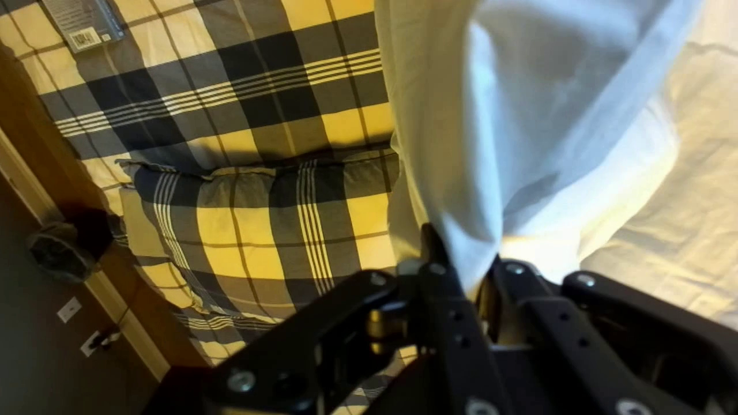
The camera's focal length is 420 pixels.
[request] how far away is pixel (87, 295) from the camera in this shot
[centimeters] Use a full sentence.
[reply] In camera coordinates, pixel (87, 295) has a depth of 219.3cm.
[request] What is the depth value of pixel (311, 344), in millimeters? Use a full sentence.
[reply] From where the picture was taken, pixel (311, 344) is about 94mm away.
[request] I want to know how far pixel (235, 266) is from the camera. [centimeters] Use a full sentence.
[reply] Pixel (235, 266) appears at a camera distance of 85.6cm.
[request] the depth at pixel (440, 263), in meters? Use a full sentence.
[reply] Measured from the camera, pixel (440, 263) is 0.133m away.
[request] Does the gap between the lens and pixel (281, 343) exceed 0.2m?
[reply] nope
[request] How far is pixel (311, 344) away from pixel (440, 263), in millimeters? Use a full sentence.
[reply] Between pixel (311, 344) and pixel (440, 263), the distance is 54mm.
